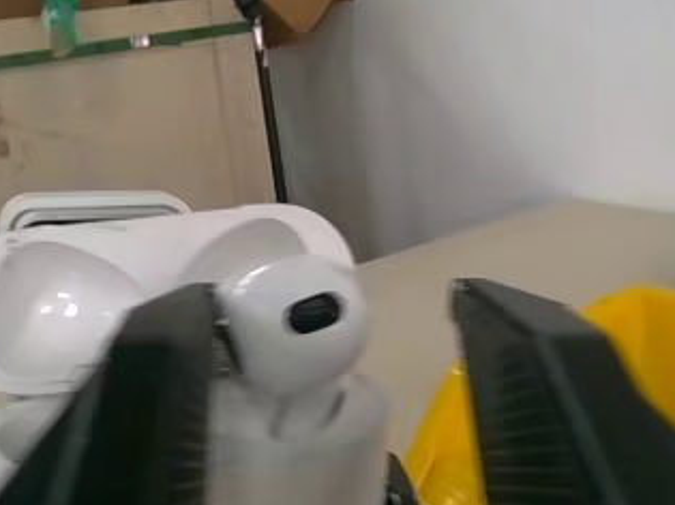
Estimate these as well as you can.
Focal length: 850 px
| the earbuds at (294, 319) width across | 1.7cm |
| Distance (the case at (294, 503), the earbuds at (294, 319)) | 2.7cm |
